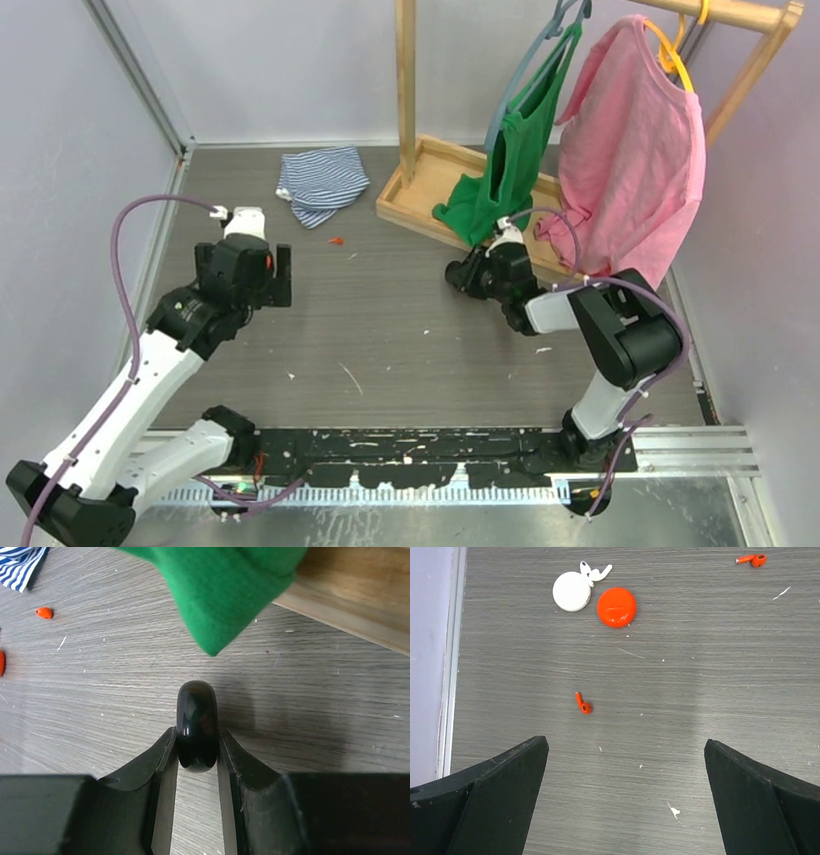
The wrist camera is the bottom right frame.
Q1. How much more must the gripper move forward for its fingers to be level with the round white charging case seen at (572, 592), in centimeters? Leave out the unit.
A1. 24.9

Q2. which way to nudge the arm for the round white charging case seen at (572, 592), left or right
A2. left

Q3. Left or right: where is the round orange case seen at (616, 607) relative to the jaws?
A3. left

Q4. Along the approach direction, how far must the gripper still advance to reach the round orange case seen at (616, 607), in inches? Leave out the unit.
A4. 8.8

